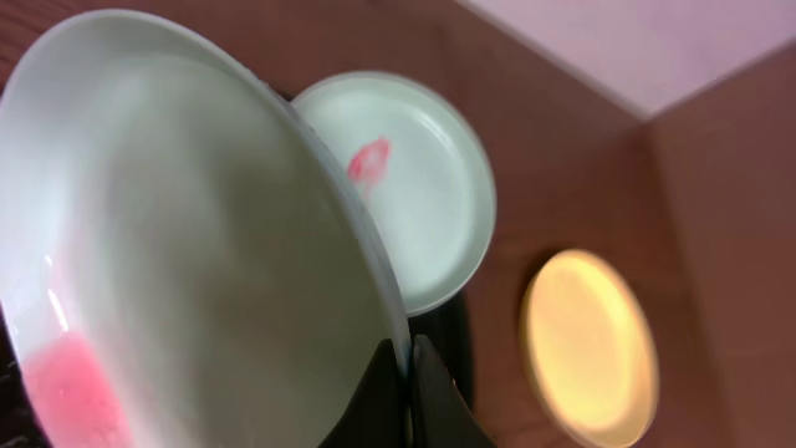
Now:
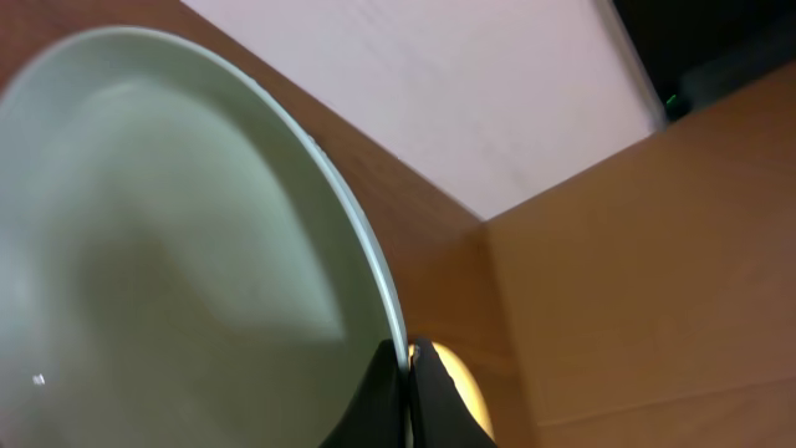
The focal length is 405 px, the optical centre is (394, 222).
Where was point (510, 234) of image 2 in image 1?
[684, 130]
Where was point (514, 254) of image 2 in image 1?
[689, 154]
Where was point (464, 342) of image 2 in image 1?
[622, 254]
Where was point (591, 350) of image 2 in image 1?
out of view
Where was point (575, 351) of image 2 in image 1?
[779, 271]
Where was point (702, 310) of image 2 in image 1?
out of view
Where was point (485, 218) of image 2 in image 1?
[649, 113]
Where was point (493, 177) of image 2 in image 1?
[662, 57]
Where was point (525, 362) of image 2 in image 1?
[701, 283]
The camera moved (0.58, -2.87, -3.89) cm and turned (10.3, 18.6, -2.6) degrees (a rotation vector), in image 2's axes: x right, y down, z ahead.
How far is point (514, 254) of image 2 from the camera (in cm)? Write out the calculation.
In image 1: (689, 154)
Lens distortion: small
With the camera's turn undone = (689, 154) rotated by (-10.3, -18.6, 2.6) degrees = (520, 241)
Parallax in y = 241 − 254 = -13 px
Pixels from centre = 241 − 222 = 19 px
Depth = (focal length × move down − pixels from centre × move ahead) / parallax = (405 × (-2.87) − 19 × (-3.89)) / (-13) = (-1162.35 − (-73.91)) / (-13) = -1088.44 / (-13) = 83.7 cm
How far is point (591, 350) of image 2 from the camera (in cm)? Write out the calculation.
In image 1: out of view, so can't triangulate
Depth by eye ≈ 66.4 cm
